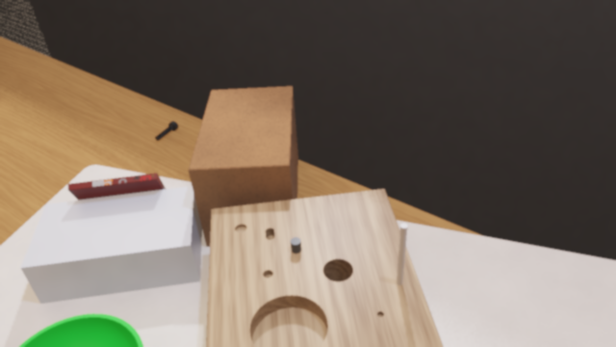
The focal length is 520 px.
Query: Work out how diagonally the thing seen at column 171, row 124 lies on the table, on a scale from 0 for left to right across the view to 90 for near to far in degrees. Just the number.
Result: 62
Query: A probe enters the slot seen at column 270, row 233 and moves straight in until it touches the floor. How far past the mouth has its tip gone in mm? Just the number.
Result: 8
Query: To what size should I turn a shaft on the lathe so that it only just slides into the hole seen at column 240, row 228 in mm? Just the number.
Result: 9
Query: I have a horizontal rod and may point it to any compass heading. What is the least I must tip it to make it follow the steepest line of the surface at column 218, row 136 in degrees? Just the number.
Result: 0
